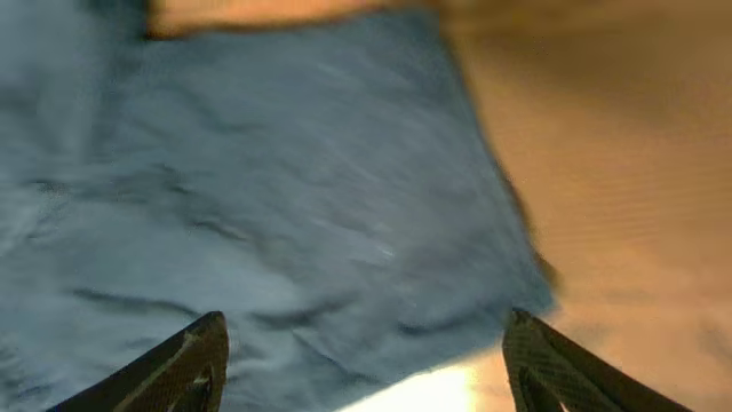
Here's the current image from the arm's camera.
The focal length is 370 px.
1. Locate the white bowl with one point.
not in view
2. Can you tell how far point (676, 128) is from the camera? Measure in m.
0.206
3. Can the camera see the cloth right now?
yes
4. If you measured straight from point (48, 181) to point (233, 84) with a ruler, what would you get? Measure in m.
0.184
